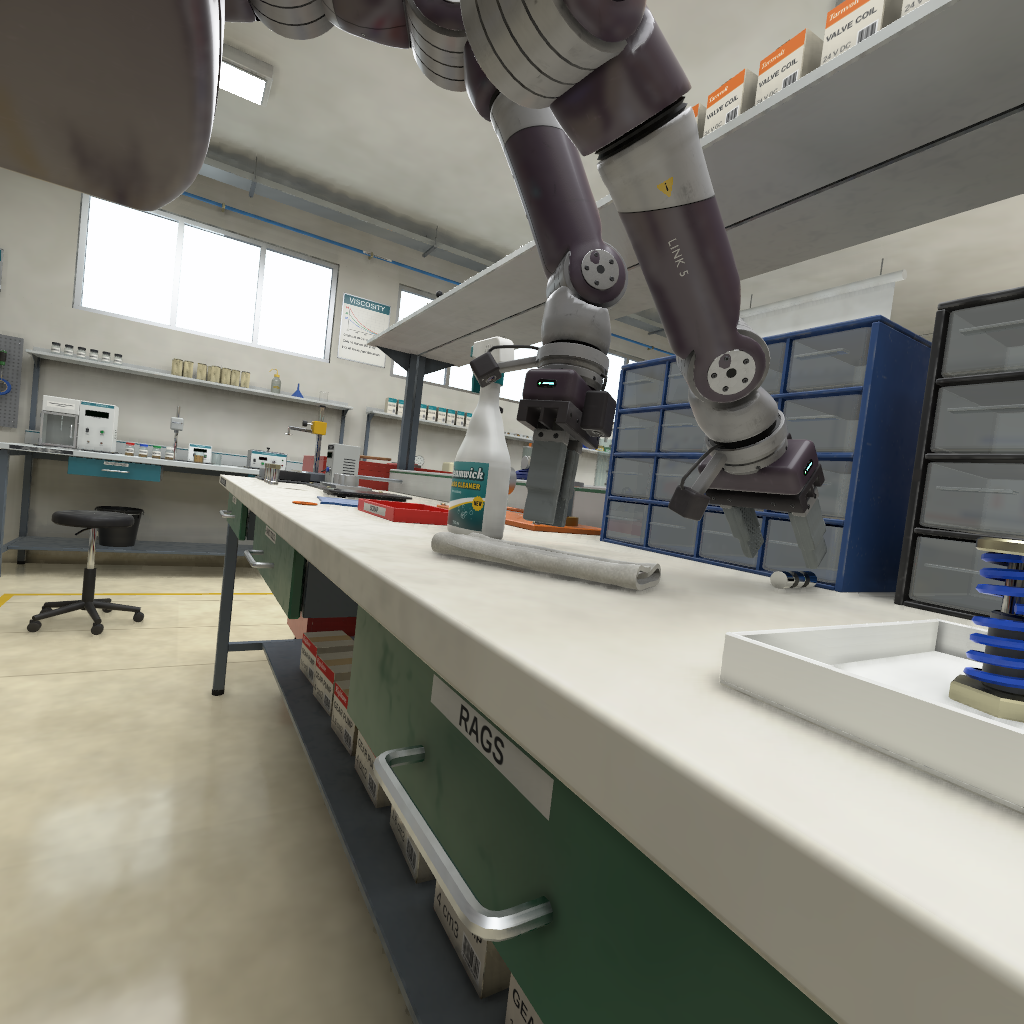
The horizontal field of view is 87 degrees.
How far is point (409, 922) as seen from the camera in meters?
0.882

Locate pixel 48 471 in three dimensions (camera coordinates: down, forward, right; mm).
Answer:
(-291, 3885, -3331)

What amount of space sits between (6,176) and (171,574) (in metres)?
2.878

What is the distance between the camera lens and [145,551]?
3.797 m

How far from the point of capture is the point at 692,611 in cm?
37.8

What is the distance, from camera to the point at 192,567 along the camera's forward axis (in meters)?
4.367

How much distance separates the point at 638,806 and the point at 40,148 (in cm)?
62.0

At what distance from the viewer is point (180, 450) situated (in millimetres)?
4238

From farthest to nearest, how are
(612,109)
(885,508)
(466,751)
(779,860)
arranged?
1. (885,508)
2. (612,109)
3. (466,751)
4. (779,860)

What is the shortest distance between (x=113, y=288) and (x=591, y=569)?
5.023 m

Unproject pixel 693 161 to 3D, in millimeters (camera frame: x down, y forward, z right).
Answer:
(-236, 364, 122)

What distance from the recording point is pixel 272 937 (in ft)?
3.457

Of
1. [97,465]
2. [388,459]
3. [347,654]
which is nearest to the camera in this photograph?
[347,654]

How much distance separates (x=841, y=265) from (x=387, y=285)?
3996 millimetres

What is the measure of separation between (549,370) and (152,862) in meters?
1.437

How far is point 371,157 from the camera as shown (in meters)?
3.844

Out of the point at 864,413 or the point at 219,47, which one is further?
the point at 864,413

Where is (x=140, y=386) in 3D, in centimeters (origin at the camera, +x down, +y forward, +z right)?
(-95.6, 411.6, -282.9)

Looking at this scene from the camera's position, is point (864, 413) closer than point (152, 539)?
Yes

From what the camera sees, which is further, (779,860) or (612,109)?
(612,109)

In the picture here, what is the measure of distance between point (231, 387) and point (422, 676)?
4.563 meters

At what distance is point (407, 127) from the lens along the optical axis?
11.381ft

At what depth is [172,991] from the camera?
0.926 meters
